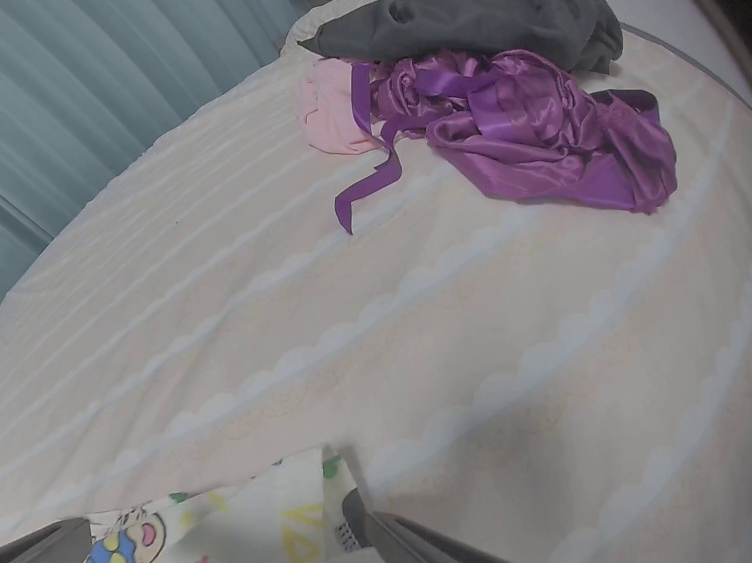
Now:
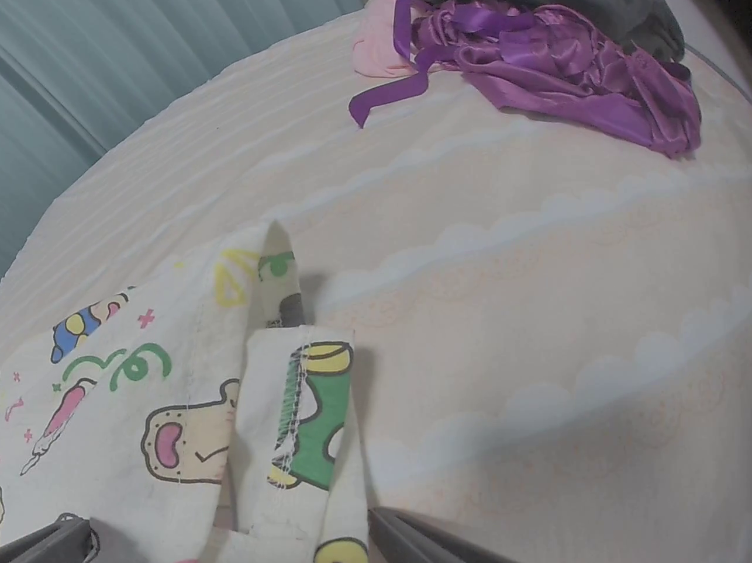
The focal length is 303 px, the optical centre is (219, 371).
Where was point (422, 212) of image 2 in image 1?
[451, 360]
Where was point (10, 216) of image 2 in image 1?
out of view
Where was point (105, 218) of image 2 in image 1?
[75, 333]
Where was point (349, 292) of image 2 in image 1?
[401, 469]
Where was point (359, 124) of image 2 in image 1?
[347, 229]
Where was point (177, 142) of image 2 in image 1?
[133, 236]
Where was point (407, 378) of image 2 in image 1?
hidden
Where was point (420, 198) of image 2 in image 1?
[444, 339]
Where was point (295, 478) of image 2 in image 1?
out of view
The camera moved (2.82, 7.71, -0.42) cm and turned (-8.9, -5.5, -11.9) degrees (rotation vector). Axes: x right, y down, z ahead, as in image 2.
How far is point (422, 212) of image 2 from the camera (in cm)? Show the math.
Match in image 1: (451, 360)
Lens distortion: too large to triangulate
Depth ≈ 11.9 cm
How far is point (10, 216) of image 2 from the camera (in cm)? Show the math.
Match in image 1: out of view, so can't triangulate
Depth ≈ 140.1 cm
